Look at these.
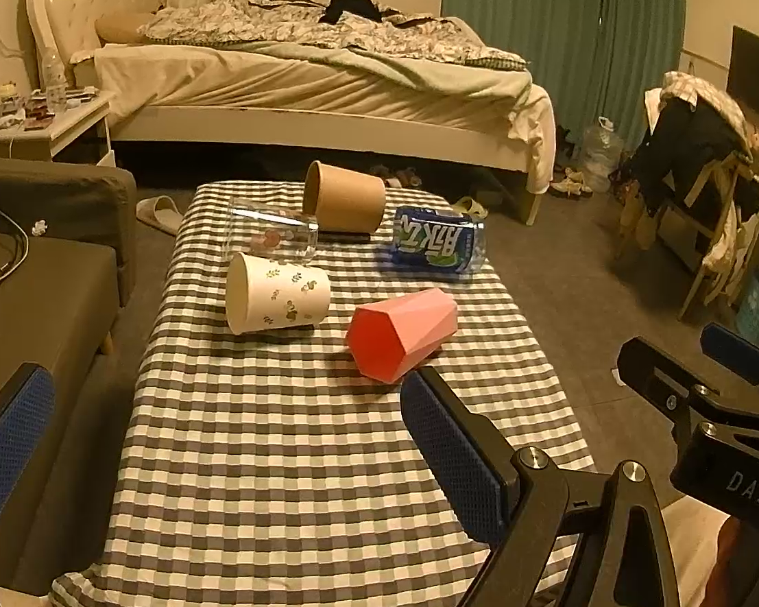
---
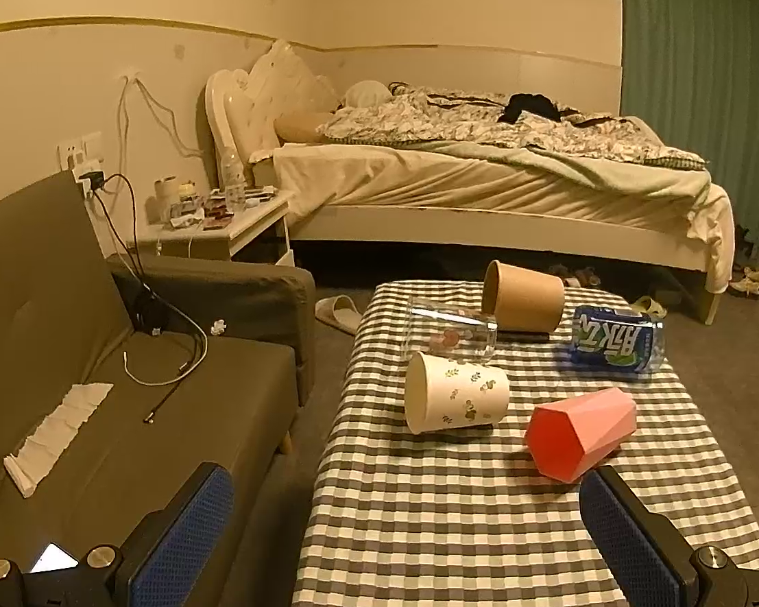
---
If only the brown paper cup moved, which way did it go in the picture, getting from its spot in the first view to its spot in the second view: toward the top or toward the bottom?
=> toward the bottom
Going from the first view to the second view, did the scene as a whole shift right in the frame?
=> yes
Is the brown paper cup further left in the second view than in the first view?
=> no
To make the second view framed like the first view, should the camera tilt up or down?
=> down
